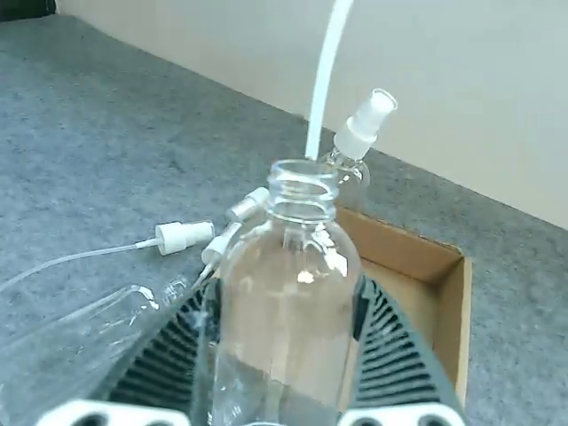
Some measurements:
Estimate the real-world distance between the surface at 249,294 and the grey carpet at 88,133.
374 mm.
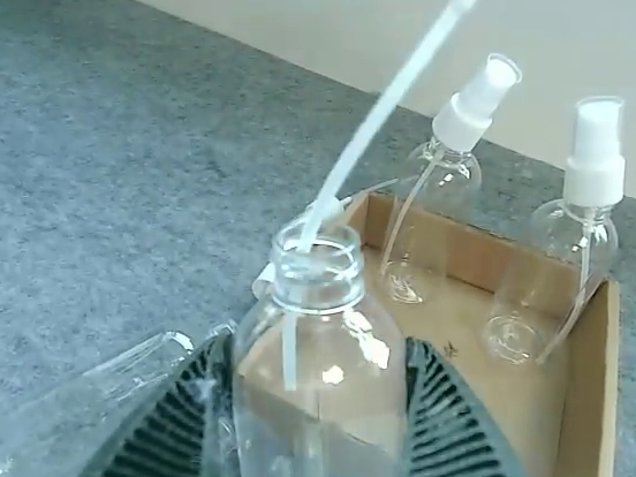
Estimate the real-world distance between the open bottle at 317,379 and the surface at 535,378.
205 mm.
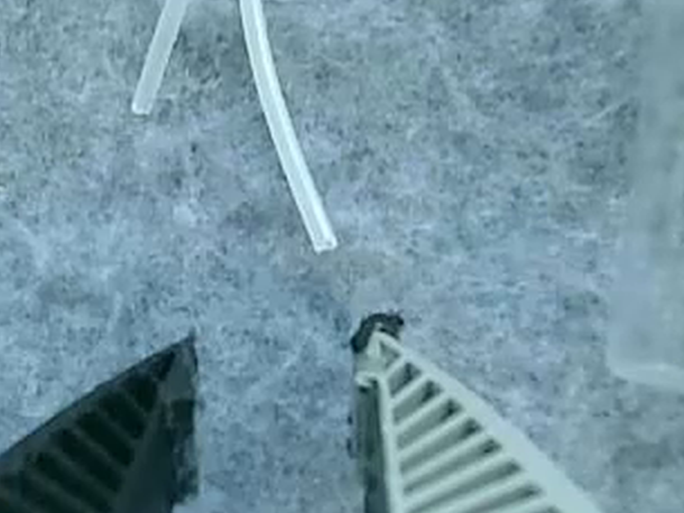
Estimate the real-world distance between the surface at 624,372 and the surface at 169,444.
59 mm.
